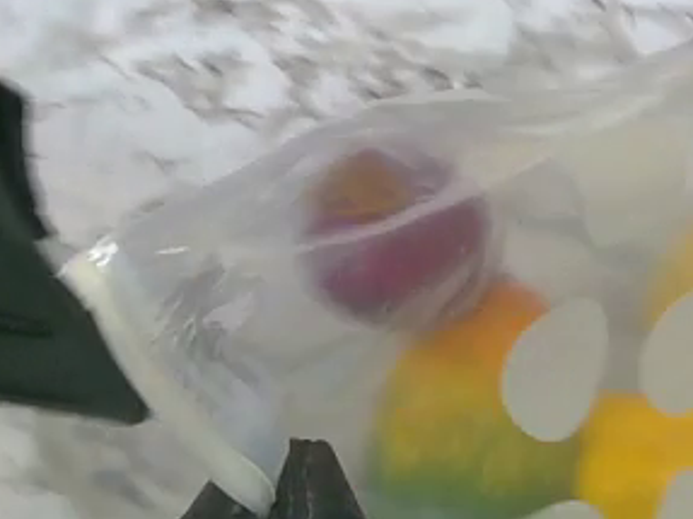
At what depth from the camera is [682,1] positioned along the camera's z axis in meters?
0.485

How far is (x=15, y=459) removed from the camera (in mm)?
509

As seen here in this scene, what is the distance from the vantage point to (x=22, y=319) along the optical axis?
0.283m

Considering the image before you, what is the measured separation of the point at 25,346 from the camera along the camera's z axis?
0.934 feet

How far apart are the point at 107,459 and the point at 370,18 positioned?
0.277 metres

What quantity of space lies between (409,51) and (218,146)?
0.116m

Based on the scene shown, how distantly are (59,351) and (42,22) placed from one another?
366 millimetres

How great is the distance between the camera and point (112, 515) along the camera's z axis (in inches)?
19.11

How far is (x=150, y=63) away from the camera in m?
0.561

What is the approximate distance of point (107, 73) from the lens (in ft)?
1.862

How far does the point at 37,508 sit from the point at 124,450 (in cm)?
5.9

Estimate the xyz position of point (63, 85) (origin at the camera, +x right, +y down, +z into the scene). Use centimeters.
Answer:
(-16.9, -10.3, 57.3)

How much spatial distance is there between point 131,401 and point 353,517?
19.3 cm

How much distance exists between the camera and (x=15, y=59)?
58.9 cm

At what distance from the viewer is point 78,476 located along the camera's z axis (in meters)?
0.497

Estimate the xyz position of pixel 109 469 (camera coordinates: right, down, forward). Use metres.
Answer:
(-0.125, 0.111, 0.493)

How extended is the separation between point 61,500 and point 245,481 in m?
0.416

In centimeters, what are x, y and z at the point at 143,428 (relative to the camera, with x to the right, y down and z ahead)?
(-10.7, 8.9, 49.5)
